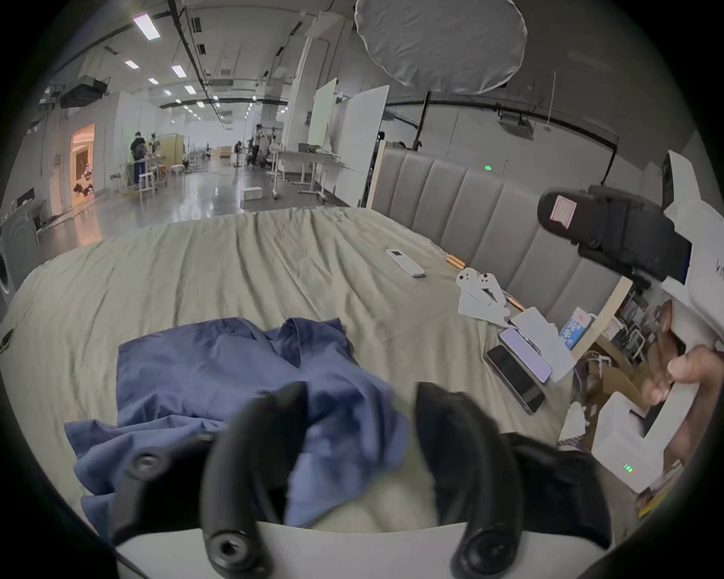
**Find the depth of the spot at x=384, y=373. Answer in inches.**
about 12.0 in

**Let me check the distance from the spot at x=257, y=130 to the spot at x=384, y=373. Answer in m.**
about 7.221 m

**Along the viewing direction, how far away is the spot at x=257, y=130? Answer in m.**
about 4.675 m

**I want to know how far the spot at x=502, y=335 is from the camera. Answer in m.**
about 0.435 m

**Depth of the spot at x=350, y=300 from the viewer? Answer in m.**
about 0.431 m

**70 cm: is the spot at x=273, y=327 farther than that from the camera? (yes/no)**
no

